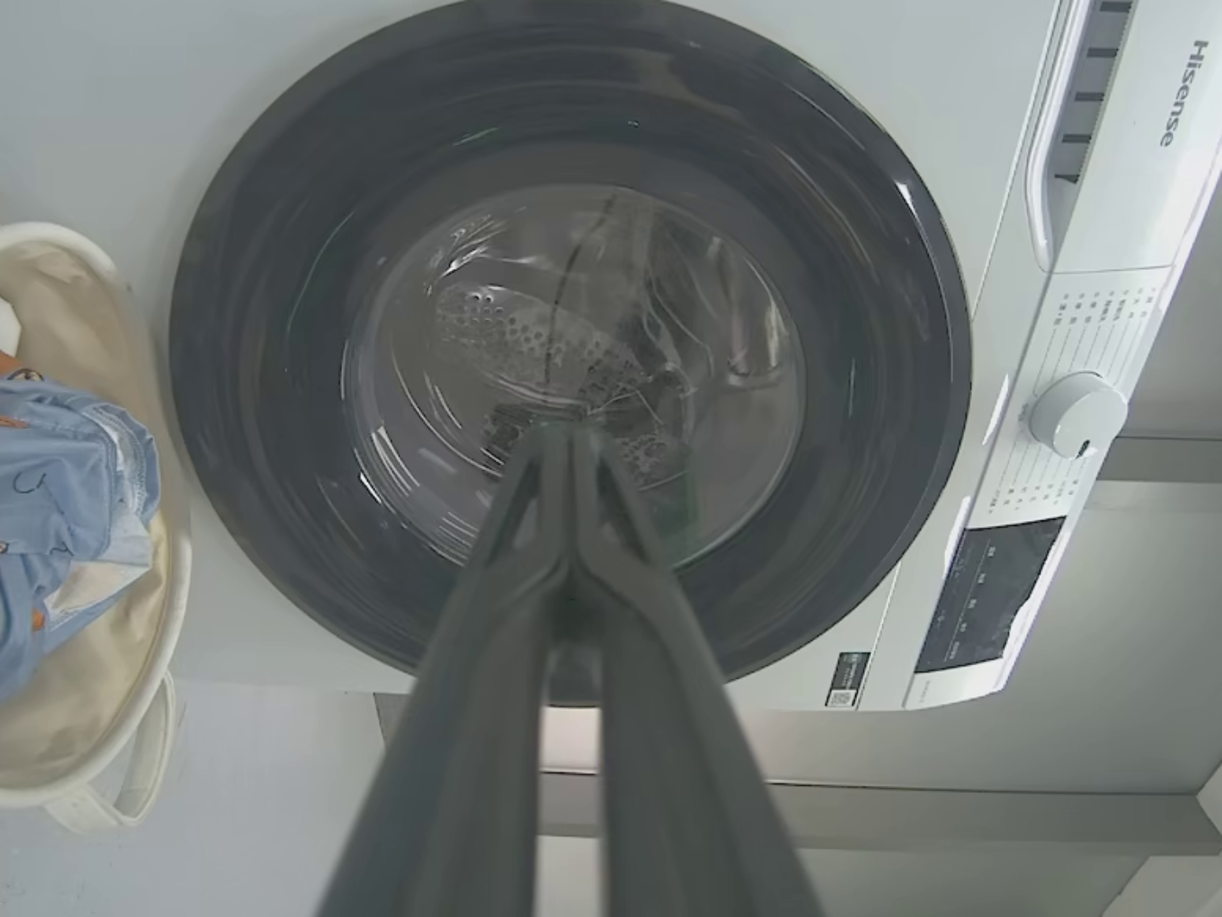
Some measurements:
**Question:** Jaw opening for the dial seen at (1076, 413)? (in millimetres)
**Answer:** 52mm

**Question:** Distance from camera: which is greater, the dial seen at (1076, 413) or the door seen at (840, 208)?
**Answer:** The dial

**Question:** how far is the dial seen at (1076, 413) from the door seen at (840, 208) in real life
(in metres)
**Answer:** 0.220m

